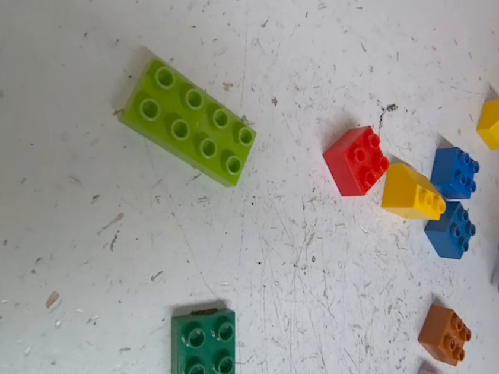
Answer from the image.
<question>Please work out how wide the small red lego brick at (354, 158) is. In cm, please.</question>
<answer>3.6 cm</answer>
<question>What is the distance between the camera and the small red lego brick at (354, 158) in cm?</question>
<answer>24.5 cm</answer>
